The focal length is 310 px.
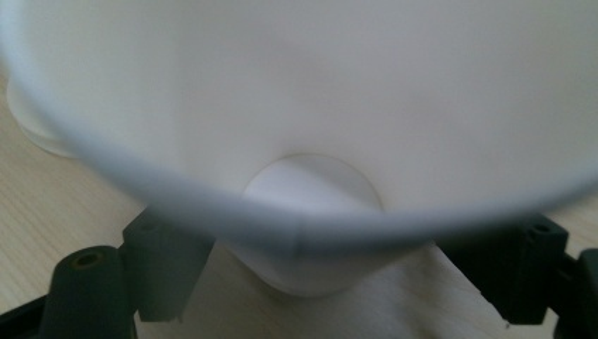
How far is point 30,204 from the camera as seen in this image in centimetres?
12.1

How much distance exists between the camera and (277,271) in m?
0.103

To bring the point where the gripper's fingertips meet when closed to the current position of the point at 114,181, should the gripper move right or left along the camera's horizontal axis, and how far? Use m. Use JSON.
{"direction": "left", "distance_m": 0.082}

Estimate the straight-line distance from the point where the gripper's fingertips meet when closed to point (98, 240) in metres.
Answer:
0.085

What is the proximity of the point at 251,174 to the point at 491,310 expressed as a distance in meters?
0.091

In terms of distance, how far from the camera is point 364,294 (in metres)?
0.104

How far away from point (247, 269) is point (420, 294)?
0.198 feet

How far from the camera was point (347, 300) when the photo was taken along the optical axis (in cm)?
10.3

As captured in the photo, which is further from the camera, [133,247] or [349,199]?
[349,199]

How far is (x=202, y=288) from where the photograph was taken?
4.13 inches

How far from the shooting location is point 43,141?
13.1cm

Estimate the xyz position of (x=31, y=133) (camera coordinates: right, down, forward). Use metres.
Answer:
(-0.115, -0.015, 0.131)

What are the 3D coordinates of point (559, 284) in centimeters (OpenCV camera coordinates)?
(5.4, 2.4, 6.3)

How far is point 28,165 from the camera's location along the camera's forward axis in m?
0.130

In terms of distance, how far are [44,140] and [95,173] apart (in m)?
0.032

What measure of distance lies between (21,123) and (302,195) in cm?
13.0

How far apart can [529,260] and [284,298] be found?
71 mm

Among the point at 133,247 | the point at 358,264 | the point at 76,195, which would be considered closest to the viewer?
the point at 133,247

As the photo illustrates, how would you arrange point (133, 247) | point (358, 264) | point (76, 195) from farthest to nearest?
point (76, 195)
point (358, 264)
point (133, 247)

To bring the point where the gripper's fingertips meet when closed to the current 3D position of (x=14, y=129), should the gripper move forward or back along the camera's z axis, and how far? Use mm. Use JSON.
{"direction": "forward", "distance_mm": 29}

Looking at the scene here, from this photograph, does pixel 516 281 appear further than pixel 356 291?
No

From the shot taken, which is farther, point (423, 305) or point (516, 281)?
point (423, 305)

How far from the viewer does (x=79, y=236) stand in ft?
0.373

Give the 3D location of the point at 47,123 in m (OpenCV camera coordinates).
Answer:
(-0.105, -0.019, 0.127)

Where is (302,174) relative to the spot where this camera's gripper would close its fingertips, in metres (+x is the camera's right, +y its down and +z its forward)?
(-0.007, -0.005, -0.011)

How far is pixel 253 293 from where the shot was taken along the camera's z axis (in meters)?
0.104

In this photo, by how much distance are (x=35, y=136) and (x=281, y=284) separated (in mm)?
123
